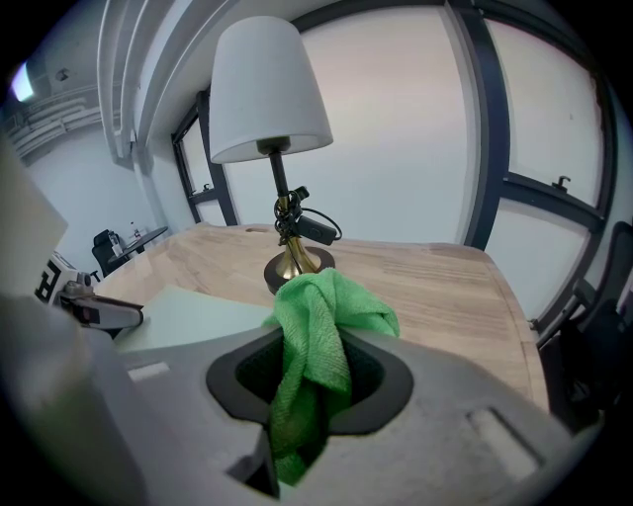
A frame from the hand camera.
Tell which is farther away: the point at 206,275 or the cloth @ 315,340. the point at 206,275
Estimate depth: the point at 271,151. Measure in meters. 0.17 meters
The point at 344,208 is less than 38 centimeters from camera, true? nope
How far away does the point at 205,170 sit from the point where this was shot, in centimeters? 116 centimeters
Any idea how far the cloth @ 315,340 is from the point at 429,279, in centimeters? 24 centimeters
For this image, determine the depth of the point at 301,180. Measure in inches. 30 inches
